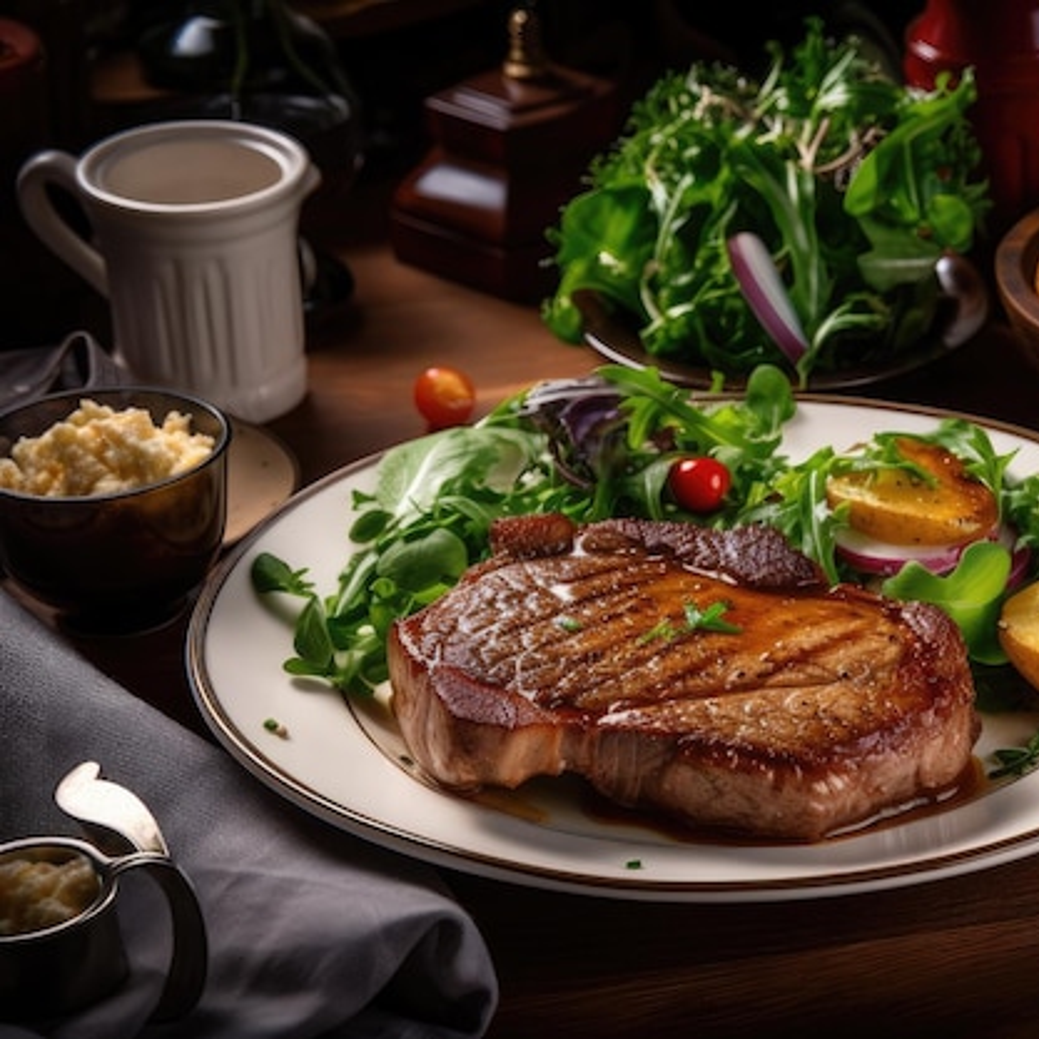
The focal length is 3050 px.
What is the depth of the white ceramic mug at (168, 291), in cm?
107.2
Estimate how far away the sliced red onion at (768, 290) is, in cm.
108.5
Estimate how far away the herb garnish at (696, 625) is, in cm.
86.7
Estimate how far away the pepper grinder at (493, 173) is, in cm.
119.6
